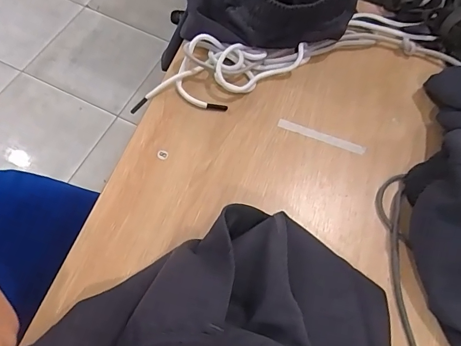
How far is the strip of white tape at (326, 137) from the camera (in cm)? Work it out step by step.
Opposite edges: (278, 122), (365, 152)
Actual span: about 10.3 cm
Apparent span = sqrt((365 - 278)^2 + (152 - 122)^2) = 92 px
Focal length: about 390 px
Depth = focal length * actual span / apparent span = 390 * 10.3 / 92 = 43.7 cm
